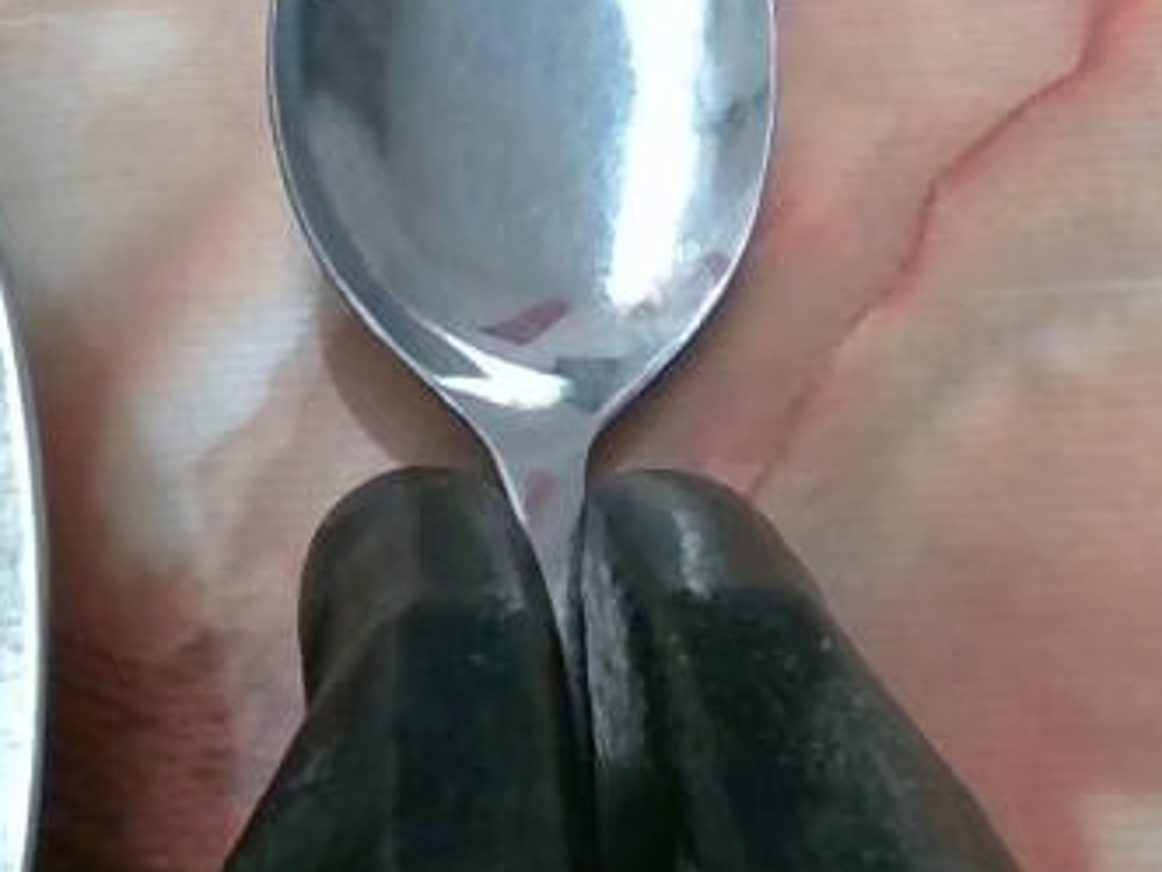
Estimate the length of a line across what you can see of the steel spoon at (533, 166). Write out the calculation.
Real size ≈ 4.2 cm
Opposite edges: (281, 166), (764, 166)
Apparent size = 764 - 281 = 483 px
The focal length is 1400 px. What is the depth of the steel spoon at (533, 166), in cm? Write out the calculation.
Depth = focal length · real size / apparent size = 1400 · 4.2 / 483 = 12.2 cm
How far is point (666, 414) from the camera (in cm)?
11.8
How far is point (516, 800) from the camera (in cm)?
6.2
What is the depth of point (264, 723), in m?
0.102
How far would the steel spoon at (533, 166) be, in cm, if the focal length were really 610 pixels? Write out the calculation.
Depth = focal length · real size / apparent size = 610 · 4.2 / 483 = 5.3 cm
